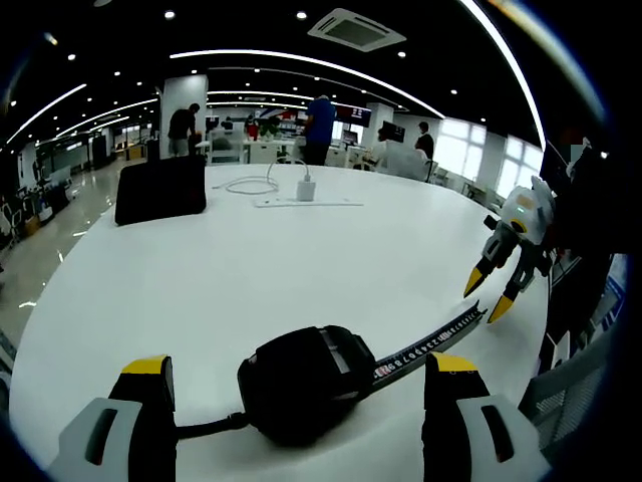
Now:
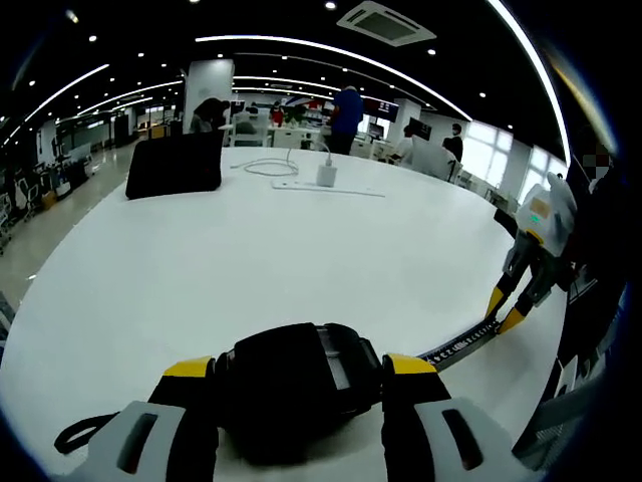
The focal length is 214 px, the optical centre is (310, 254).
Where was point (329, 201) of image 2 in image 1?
[311, 214]
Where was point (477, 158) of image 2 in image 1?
[453, 154]
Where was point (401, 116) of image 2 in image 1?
[374, 121]
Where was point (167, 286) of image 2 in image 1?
[172, 310]
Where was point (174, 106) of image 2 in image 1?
[150, 125]
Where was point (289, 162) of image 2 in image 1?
[269, 179]
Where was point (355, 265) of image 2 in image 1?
[341, 275]
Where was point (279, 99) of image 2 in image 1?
[253, 112]
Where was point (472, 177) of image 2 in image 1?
[449, 173]
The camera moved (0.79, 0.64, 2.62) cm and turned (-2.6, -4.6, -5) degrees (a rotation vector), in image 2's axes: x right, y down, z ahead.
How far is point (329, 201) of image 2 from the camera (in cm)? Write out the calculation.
Match in image 1: (311, 214)
Lens distortion: small
Without the rotation = (311, 214) rotated by (2.6, 4.6, 5) degrees = (332, 205)
Parallax in y = 205 - 201 = 4 px, too small to triangulate
Depth by eye ≈ 42.1 cm
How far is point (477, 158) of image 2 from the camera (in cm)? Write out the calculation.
Match in image 1: (453, 154)
Lens distortion: too large to triangulate
Depth by eye ≈ 374.6 cm
